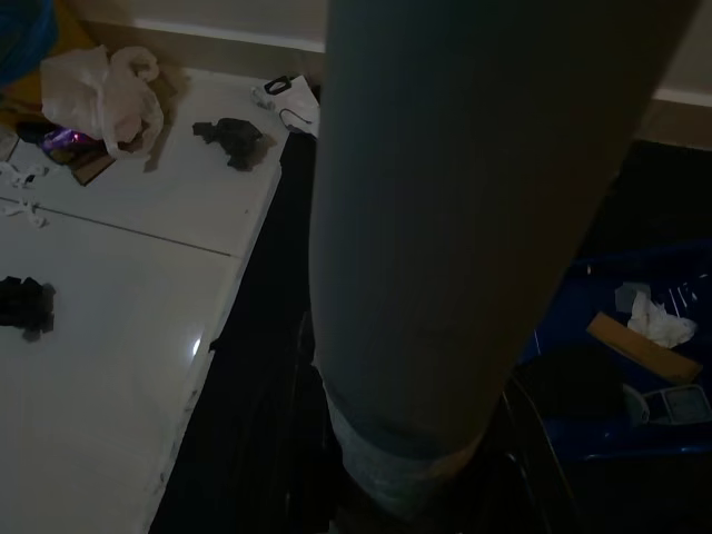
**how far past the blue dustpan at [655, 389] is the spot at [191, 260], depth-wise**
192 millimeters

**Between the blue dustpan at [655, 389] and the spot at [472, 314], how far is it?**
659 millimeters

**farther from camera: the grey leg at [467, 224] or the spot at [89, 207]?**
the spot at [89, 207]

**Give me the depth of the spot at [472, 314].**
61 millimeters

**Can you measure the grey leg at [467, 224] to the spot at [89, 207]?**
953 millimeters

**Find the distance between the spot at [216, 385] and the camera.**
687 millimeters

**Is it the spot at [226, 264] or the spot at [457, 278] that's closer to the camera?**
the spot at [457, 278]

